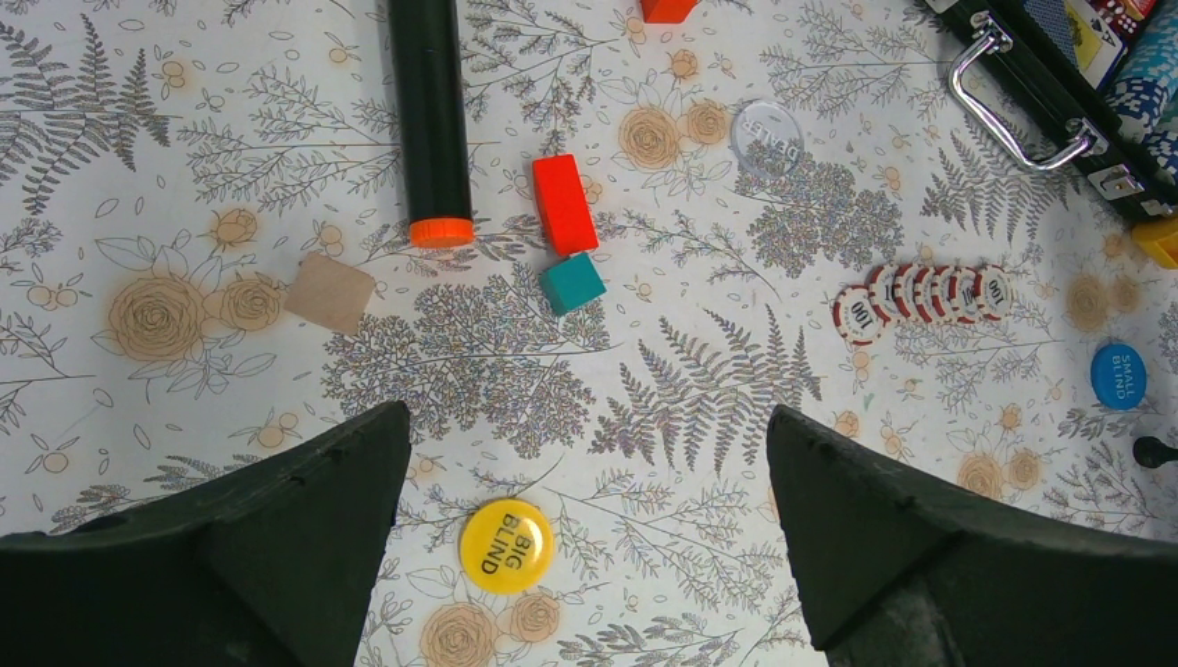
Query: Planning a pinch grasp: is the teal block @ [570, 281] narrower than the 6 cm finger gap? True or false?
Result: true
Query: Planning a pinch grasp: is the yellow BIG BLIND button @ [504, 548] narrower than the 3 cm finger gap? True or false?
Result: false
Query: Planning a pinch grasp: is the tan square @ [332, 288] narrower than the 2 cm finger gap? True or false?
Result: false
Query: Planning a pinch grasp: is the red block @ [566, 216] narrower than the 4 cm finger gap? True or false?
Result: true
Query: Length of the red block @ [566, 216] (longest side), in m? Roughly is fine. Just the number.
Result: 0.05
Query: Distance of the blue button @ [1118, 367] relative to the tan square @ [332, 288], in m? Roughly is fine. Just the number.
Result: 0.55
